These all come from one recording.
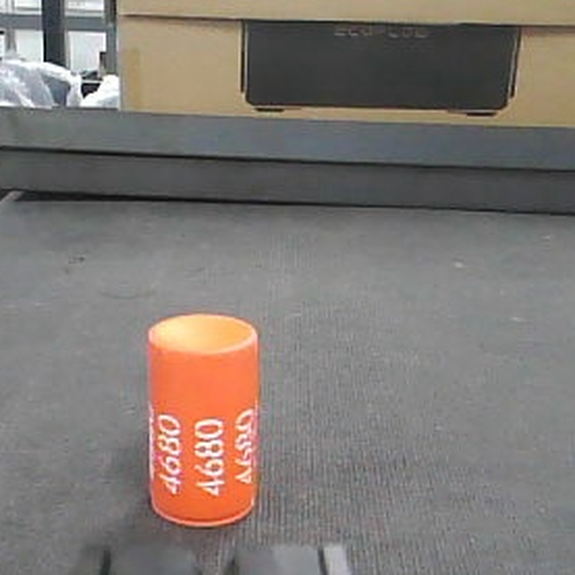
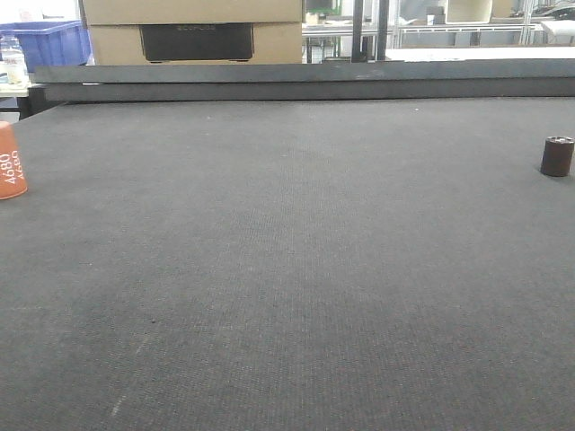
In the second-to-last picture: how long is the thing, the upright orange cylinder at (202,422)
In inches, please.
3.5
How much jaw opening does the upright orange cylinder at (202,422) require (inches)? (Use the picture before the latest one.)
1.8
